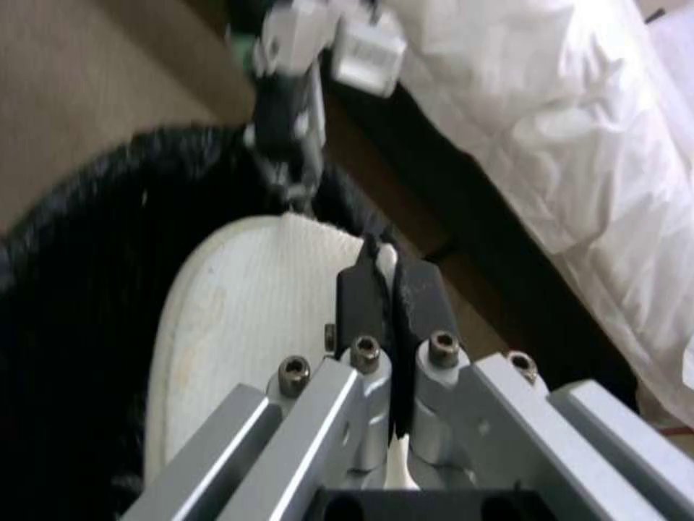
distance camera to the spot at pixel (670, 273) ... 61.4 cm
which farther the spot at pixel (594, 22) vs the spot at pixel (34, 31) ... the spot at pixel (34, 31)
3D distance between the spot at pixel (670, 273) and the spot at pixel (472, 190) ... 35.6 cm
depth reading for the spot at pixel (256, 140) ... 19.9 cm
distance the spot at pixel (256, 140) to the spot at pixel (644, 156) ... 56.8 cm
